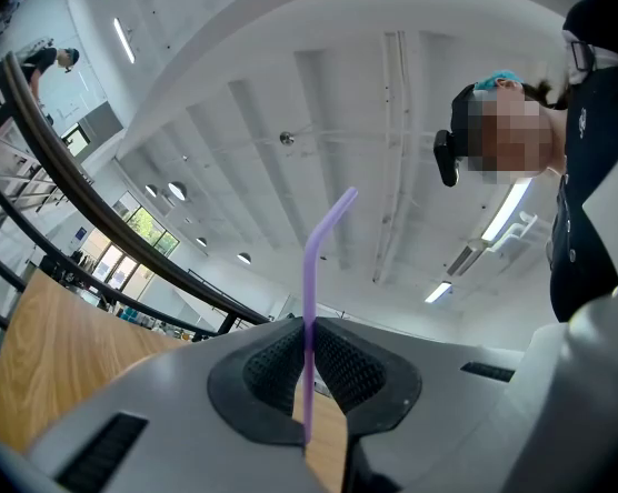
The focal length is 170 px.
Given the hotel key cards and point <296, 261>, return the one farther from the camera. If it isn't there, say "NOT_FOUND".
NOT_FOUND
